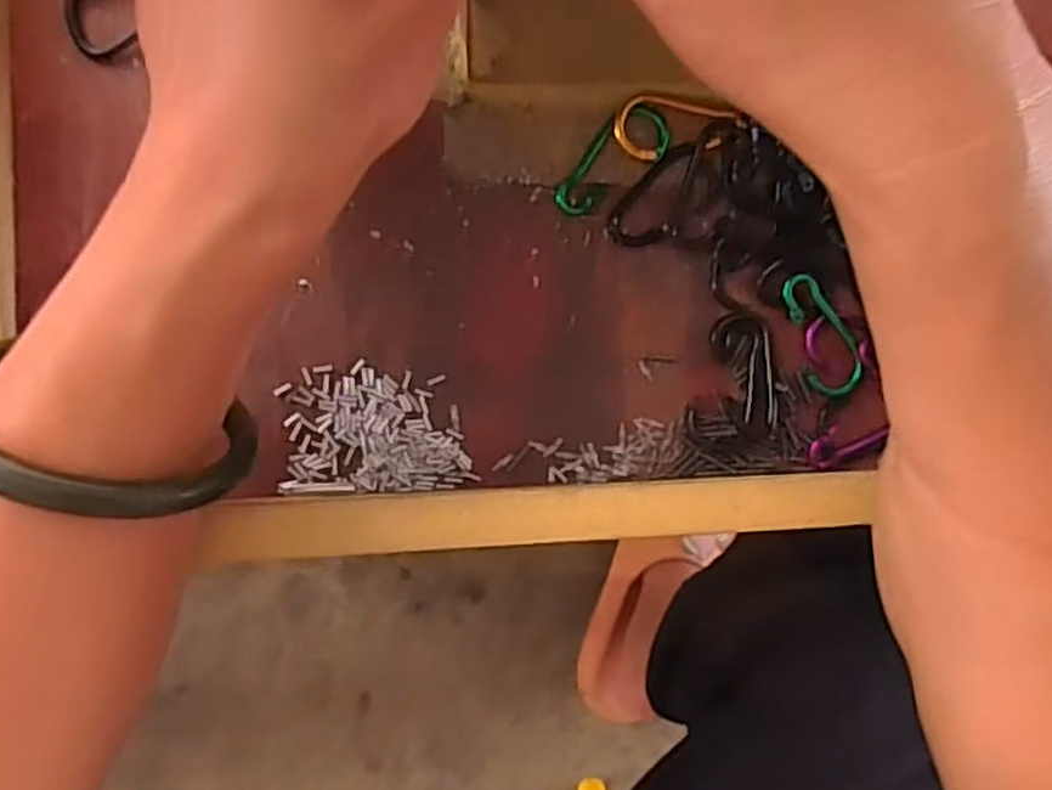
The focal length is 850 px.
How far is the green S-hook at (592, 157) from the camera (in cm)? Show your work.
Edges: (554, 203), (664, 115)
True span ≈ 4.7 cm
Span in pixels = sqrt((664 - 554)^2 + (203 - 115)^2) = 141 px
Distance = focal length * true span / span in pixels = 850 * 4.7 / 141 = 28.3 cm
